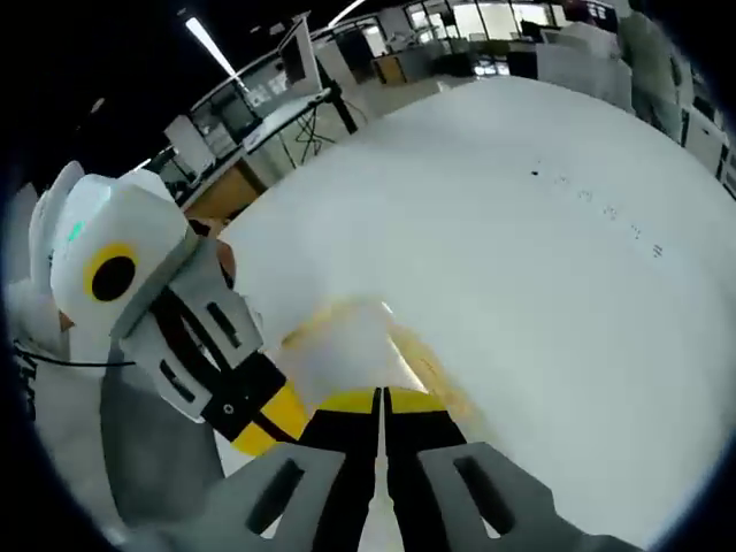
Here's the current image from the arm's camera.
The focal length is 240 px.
1. Could you check which is nearer to the camera, point 455,201 or point 175,283?
A: point 455,201 B: point 175,283
B
2. What distance separates point 554,395 from the camera?
A: 14.3 cm B: 24.2 cm C: 8.4 cm D: 4.9 cm
A
3. What's the as-the-crow-flies distance from point 330,188 to point 503,112?
A: 43.8 cm B: 149.7 cm C: 23.7 cm D: 80.9 cm
A
4. What's the as-the-crow-flies distance from point 554,395 to point 567,171?
A: 65.7 cm B: 31.1 cm C: 138.7 cm
B
5. Can you tell me which is farther away, point 430,78 or point 330,188?
A: point 330,188 B: point 430,78
B
6. What is the depth value of point 503,112?
A: 41.0 cm B: 19.7 cm
A
